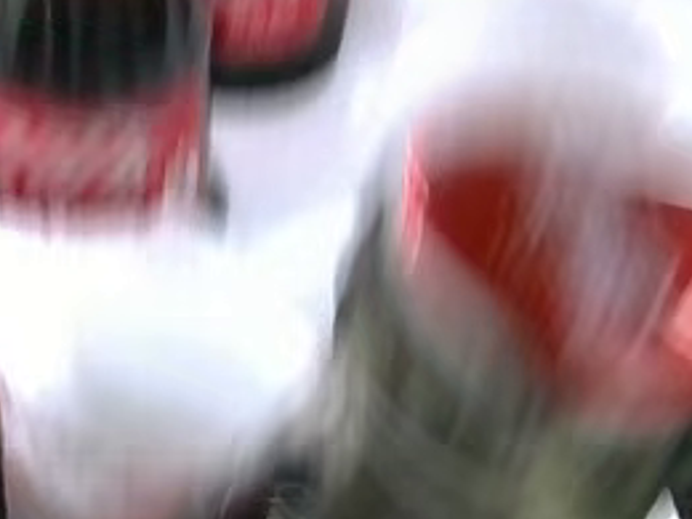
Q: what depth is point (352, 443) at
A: About 0.086 meters from the camera.
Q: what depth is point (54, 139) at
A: About 0.183 meters from the camera.
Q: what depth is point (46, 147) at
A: About 0.184 meters from the camera.
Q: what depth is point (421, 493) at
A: About 0.084 meters from the camera.
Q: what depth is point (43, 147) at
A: About 0.184 meters from the camera.
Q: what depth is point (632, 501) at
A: About 0.084 meters from the camera.
